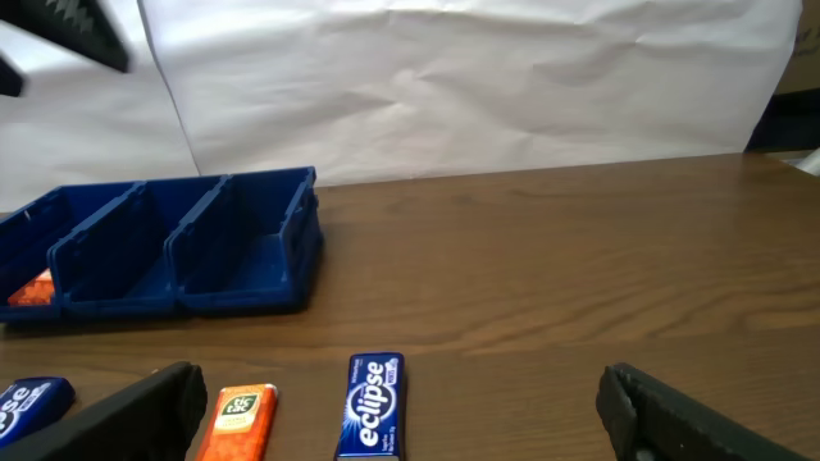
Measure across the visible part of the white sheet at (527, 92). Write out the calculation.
True size: about 79.9 cm
Opposite edges: (177, 92), (773, 92)
Size in pixels = 773 - 177 = 596 px
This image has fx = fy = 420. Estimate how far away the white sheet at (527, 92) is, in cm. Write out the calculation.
Distance = focal length * true size / size in pixels = 420 * 79.9 / 596 = 56.3 cm
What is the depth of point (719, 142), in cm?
61.0
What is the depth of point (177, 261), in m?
0.345
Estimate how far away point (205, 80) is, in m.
0.529
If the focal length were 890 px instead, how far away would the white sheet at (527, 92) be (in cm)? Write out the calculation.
Distance = focal length * true size / size in pixels = 890 * 79.9 / 596 = 119.3 cm
